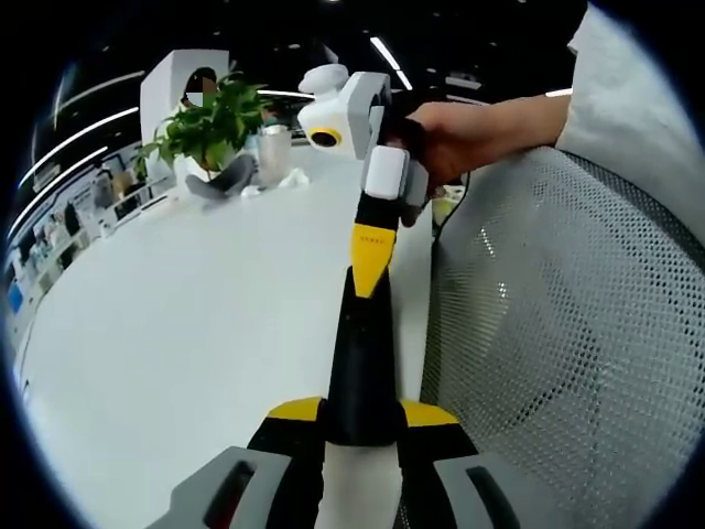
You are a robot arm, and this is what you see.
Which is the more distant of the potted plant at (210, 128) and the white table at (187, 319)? The farther one is the potted plant.
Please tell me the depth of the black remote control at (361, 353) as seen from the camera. The camera is 12.7 centimeters from the black remote control at (361, 353).
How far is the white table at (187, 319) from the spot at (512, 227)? It comes to 28.8 centimeters.
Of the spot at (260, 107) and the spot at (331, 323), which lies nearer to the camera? Going with the spot at (331, 323).
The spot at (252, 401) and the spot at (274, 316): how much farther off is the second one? The spot at (274, 316) is 5.7 centimeters farther back.
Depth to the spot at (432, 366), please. About 17.2 centimeters.
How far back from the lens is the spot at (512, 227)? It's 14.9 centimeters away.
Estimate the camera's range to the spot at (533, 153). About 13.5 centimeters.
